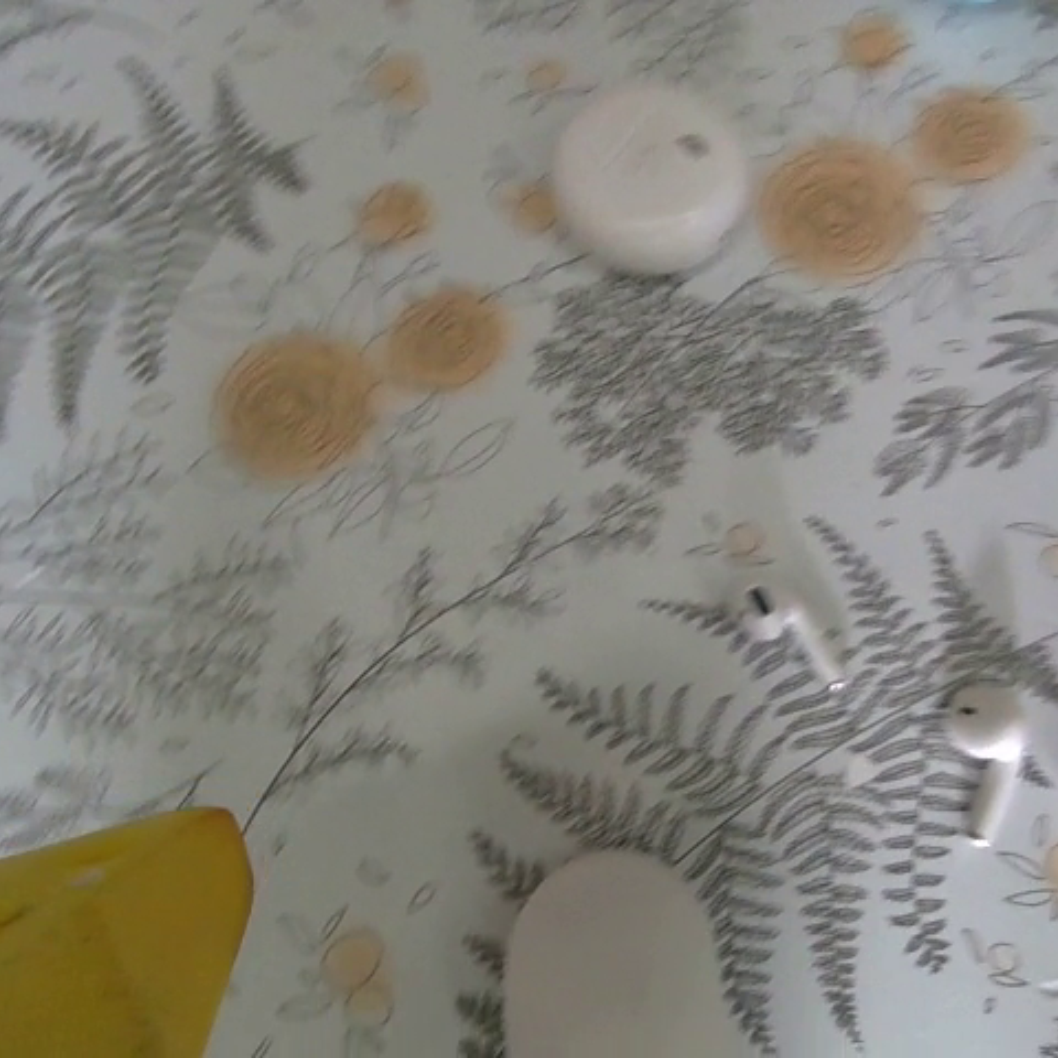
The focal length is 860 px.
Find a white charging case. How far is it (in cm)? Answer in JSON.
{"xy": [649, 164], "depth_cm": 20.4}
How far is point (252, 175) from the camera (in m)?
0.231
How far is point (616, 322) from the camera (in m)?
0.217
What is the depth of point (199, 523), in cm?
20.7
